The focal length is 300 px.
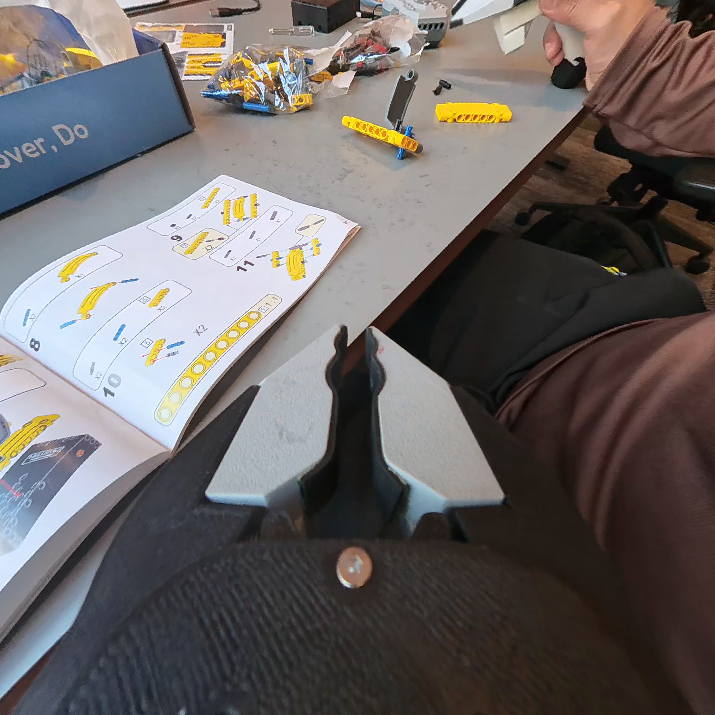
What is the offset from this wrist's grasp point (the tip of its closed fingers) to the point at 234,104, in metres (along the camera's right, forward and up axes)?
(-0.119, 0.140, 0.231)

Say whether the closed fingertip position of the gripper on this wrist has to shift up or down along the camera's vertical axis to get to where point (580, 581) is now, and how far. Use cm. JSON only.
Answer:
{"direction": "down", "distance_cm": 5.4}

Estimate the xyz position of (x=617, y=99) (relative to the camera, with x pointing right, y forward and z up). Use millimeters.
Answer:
(280, 323, 278)

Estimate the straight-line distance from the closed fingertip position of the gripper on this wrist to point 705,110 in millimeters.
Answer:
435

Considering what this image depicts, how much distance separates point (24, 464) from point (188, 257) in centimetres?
13.0

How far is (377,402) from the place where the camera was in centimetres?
9.0

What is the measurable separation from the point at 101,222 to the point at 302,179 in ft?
0.489

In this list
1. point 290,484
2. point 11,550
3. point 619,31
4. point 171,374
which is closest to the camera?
point 290,484

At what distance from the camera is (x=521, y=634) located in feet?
0.140

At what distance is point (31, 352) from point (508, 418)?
29.8cm

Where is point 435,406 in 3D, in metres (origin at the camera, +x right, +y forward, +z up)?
(0.023, 0.088, -0.014)

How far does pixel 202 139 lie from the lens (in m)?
0.272

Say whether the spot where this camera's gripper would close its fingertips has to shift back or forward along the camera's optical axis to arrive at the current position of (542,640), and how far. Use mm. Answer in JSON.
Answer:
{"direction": "back", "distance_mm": 110}

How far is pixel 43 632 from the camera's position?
0.105 meters

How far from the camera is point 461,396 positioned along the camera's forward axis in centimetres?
9.1

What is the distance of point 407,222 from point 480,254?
0.150 metres

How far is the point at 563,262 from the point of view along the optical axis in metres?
0.328

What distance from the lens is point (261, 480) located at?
0.221 feet

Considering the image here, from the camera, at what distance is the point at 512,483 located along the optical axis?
0.220ft

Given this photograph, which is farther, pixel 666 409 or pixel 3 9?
pixel 3 9

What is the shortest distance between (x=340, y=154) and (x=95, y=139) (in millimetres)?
188

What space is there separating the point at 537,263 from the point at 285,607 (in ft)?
1.234

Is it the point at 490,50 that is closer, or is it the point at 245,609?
the point at 245,609

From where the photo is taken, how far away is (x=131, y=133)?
0.788 ft

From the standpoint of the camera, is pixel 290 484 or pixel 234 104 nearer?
pixel 290 484

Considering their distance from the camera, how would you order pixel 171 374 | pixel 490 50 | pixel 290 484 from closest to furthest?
pixel 290 484
pixel 171 374
pixel 490 50

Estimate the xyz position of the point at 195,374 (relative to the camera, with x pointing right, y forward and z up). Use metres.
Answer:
(-0.077, 0.143, -0.008)
